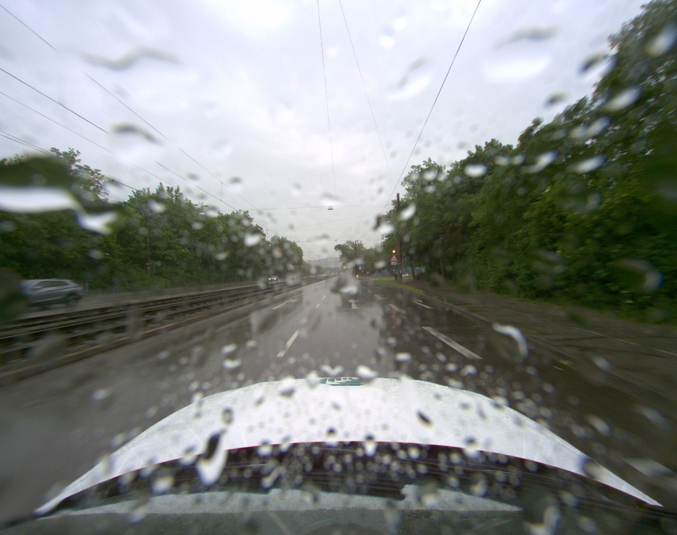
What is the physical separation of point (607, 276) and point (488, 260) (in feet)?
37.0

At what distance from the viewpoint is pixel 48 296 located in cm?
1478

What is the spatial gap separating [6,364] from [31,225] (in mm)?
24948

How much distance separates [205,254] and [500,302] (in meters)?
52.3

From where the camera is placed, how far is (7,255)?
66.7 feet

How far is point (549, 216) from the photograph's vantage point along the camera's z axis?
35.7 ft

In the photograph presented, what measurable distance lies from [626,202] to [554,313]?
392cm

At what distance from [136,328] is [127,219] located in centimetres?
3442

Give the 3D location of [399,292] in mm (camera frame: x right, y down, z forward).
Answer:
(7866, 3267, 36144)

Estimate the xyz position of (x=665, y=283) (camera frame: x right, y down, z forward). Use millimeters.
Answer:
(8301, 398, 7098)

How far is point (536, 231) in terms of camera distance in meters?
11.5

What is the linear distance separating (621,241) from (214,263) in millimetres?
56187

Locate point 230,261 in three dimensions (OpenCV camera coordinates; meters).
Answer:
(-24.71, -1.28, 63.96)

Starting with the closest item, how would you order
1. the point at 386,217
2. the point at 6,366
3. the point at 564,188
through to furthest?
the point at 6,366
the point at 564,188
the point at 386,217

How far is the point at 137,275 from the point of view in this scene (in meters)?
34.0

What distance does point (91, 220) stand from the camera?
2701 centimetres

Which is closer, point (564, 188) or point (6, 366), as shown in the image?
point (6, 366)

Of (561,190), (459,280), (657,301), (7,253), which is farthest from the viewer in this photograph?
(459,280)

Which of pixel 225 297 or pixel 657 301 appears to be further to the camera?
pixel 225 297

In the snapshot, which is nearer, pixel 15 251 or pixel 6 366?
pixel 6 366

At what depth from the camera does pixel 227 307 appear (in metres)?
12.5

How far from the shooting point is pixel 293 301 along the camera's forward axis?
52.1 feet

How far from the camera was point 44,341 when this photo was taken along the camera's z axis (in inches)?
262
